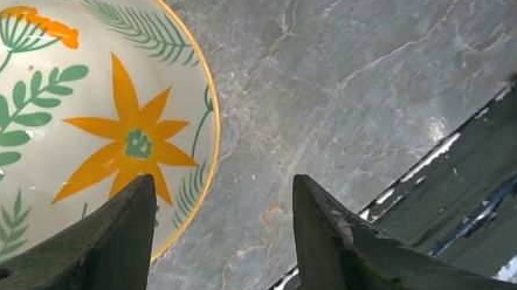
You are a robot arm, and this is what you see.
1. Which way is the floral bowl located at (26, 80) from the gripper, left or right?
Left.
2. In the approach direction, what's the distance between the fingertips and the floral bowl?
2.2 in.
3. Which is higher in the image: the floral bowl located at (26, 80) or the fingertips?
The floral bowl located at (26, 80).
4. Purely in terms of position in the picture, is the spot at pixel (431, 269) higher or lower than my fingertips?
Lower.
